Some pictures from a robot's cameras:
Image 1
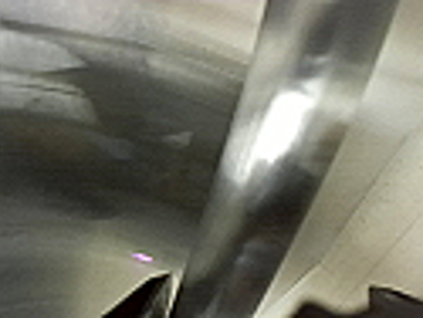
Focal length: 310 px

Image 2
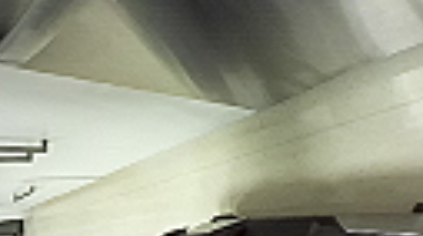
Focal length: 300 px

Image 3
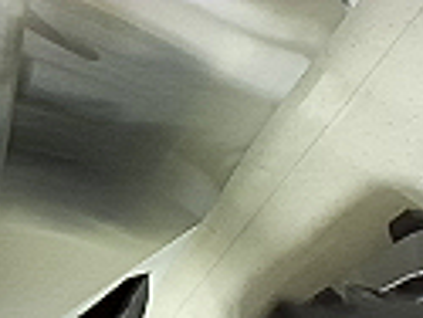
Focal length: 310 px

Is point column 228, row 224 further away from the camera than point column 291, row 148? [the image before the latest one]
nope
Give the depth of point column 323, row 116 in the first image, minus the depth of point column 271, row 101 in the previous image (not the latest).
-72.2 cm
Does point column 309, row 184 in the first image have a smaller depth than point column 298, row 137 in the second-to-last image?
yep
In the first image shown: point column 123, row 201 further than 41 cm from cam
nope
